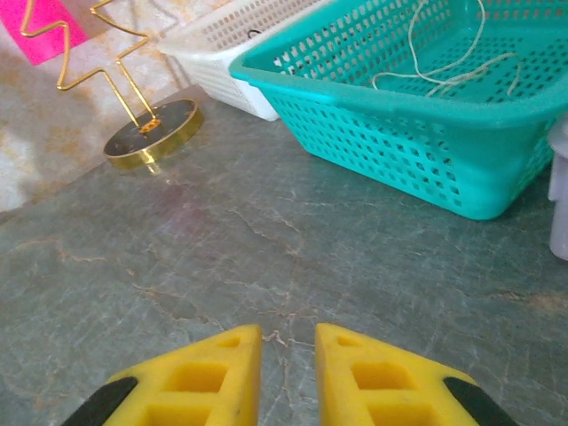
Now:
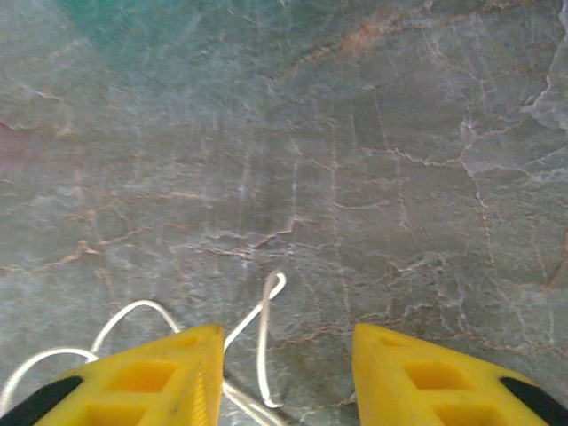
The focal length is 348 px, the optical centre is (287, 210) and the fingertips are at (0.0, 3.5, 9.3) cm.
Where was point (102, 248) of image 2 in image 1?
[291, 343]
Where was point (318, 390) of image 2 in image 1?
out of view
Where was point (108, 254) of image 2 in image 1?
[294, 350]
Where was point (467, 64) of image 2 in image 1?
out of view
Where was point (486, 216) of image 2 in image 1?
out of view
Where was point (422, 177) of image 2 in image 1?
out of view
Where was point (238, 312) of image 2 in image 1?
out of view
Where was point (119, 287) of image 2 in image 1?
[293, 379]
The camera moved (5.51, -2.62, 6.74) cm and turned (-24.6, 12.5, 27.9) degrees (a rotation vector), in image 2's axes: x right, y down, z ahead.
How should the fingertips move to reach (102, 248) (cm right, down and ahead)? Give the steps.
Match in image 1: (291, 343)
Lens distortion: small
Without the rotation = (291, 343) rotated by (24.6, -12.5, -27.9) degrees = (242, 195)
Parallax in x = 242 − 102 = 140 px
Pixels from centre = 242 − 287 = -45 px
Depth = (focal length × move right − pixels from centre × move ahead) / parallax = (348 × 5.51 − (-45) × 6.74) / 140 = (1917.48 − (-303.3)) / 140 = 2220.78 / 140 = 15.9 cm
Right of the camera = (x − centre x) × depth / focal length = (102 − 287) × 15.9 / 348 = -8.5 cm
Down from the camera = (y − centre y) × depth / focal length = (248 − 210) × 15.9 / 348 = 1.7 cm
Offset = (right, down, depth) − fingertips = (-8.5, 1.7, 15.9) − (0.0, 3.5, 9.3) = (-8.5, -1.8, 6.6) cm
Would closing now pinch that exact spot? no
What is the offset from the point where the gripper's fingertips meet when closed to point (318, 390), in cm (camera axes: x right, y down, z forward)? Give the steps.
Match in image 1: out of view, so can't triangulate
Estimated depth ≈ 11.0 cm
Right of the camera = (x − centre x) × depth / focal length = (318 − 287) × 11.0 / 348 = 1.0 cm
Down from the camera = (y − centre y) × depth / focal length = (390 − 210) × 11.0 / 348 = 5.7 cm
Offset = (right, down, depth) − fingertips = (1.0, 5.7, 11.0) − (0.0, 3.5, 9.3) = (1.0, 2.2, 1.7) cm
Would closing now pinch that exact spot? no
